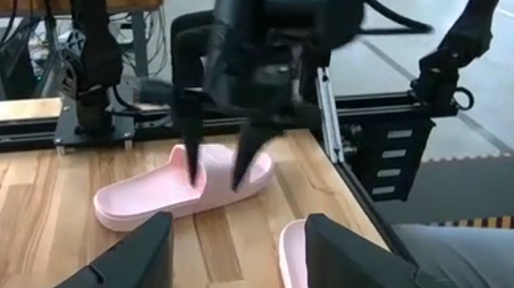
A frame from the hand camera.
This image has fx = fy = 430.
Operator: If the gripper were to line up with the near-edge slide located at (292, 267), would it shift left or right?
Robot: right
Operator: Distance the end effector must still advance to draw even with the near-edge slide located at (292, 267), in cm? Just the number.
Robot: 30.9
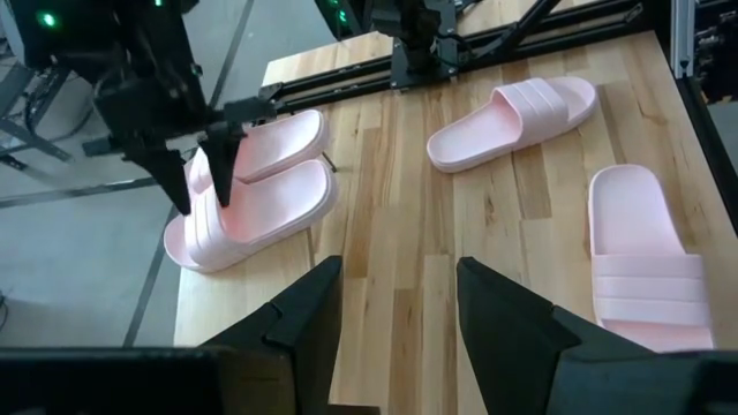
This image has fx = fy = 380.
Operator: If the gripper were to line up with the pink slide located at (652, 309), would it shift left or right?
Robot: right
Operator: Distance the end effector must still advance to draw even with the pink slide located at (652, 309), in cm? Just the number.
Robot: 22.5
